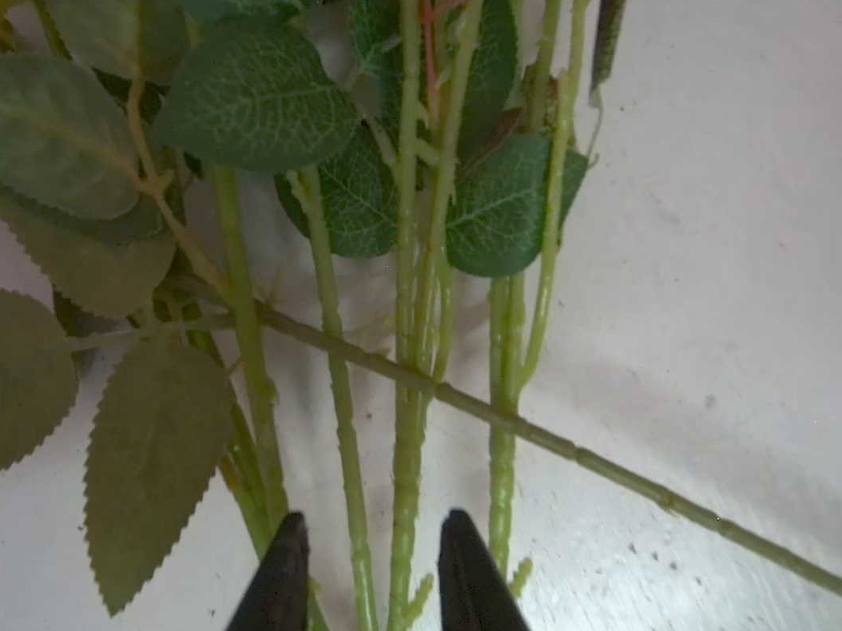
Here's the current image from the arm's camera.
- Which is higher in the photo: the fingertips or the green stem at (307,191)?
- The green stem at (307,191) is higher in the photo.
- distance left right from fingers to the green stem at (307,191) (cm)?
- From here, 1.3 centimeters left.
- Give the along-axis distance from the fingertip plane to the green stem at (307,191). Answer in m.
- 0.063 meters from the fingertips.
